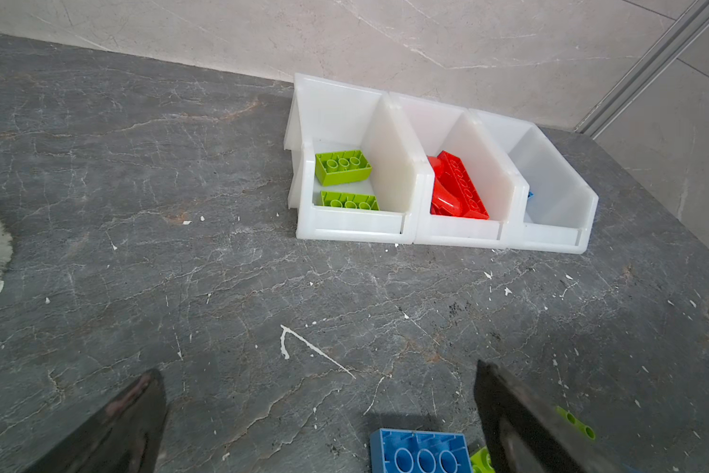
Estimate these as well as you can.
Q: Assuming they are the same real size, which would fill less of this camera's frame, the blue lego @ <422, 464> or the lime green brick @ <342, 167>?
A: The lime green brick
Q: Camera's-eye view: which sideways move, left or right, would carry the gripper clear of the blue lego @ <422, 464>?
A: Left
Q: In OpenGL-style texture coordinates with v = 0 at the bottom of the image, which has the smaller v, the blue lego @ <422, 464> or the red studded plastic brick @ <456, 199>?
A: The blue lego
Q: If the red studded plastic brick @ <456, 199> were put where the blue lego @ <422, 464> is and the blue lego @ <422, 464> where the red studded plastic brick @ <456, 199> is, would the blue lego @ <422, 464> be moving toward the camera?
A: No
